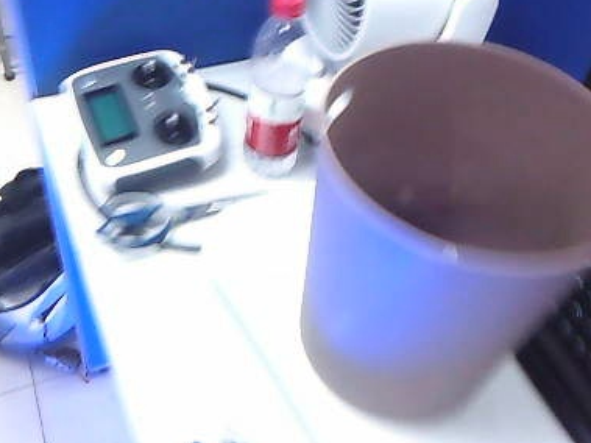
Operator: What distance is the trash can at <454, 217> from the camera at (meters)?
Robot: 0.620 m
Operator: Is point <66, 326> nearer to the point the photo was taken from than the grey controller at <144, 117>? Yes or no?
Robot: no
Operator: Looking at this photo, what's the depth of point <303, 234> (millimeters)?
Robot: 713 mm
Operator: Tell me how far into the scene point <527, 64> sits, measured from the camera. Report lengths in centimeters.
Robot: 50.6 cm
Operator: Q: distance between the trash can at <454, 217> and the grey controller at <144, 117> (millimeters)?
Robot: 377 mm
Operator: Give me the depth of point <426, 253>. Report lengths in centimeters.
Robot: 39.1 cm
